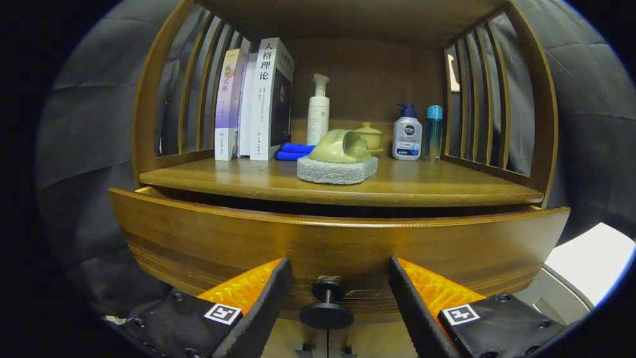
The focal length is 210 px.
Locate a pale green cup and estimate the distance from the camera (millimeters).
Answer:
[343,146], 215 millimeters

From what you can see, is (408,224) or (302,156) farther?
(302,156)

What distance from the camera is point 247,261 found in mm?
149

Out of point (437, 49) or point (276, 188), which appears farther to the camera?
point (437, 49)

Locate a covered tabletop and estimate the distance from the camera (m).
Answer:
(444,186), 0.205 m

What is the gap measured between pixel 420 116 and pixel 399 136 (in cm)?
13.5

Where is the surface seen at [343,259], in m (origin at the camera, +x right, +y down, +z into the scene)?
(0.017, 0.065, 0.139)

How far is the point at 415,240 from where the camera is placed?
0.131 m

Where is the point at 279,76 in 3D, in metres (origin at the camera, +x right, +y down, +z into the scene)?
(-0.079, -0.221, 0.352)

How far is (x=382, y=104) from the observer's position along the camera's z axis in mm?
479

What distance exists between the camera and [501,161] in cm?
24.6

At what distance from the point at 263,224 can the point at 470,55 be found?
1.690 ft

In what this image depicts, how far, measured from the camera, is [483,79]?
264 millimetres

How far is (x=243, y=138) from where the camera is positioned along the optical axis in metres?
0.367

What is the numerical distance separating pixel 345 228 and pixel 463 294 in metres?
0.088

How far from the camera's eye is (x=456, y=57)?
13.90 inches

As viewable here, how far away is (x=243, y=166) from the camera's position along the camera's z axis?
0.298m

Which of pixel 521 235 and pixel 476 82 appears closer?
pixel 521 235

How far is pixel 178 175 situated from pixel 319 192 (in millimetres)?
185
